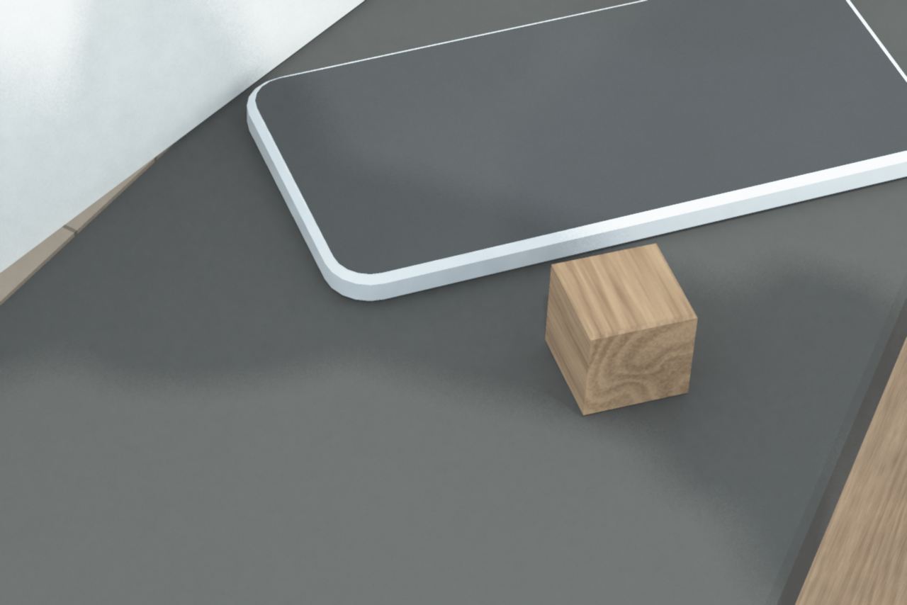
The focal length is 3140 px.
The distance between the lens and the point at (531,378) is 71 centimeters.
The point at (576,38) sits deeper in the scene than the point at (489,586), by 12 centimeters.
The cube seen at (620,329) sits 68 centimeters from the camera.
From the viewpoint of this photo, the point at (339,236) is 72 centimeters away.
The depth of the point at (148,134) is 75 centimeters.
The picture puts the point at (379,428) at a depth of 69 centimeters.
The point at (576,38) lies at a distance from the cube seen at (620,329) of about 12 centimeters.
